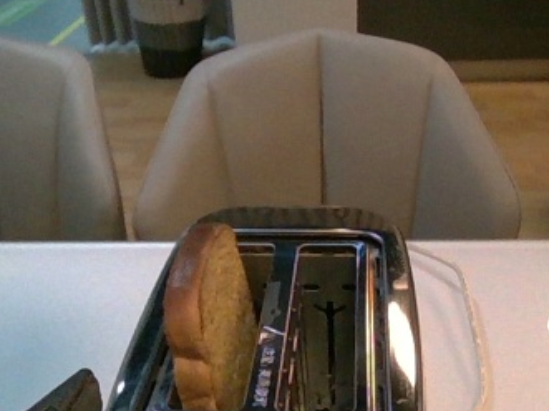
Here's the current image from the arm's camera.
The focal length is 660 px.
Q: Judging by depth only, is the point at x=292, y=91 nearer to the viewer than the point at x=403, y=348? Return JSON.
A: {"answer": false}
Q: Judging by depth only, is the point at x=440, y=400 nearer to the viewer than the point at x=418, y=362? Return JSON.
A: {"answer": false}
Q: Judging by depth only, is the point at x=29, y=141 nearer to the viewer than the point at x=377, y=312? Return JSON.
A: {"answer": false}
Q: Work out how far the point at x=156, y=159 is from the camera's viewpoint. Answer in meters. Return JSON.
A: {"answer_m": 0.864}
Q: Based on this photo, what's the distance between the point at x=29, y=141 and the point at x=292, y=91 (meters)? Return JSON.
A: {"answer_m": 0.381}
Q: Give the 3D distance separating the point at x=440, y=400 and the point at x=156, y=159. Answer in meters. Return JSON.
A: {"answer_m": 0.487}
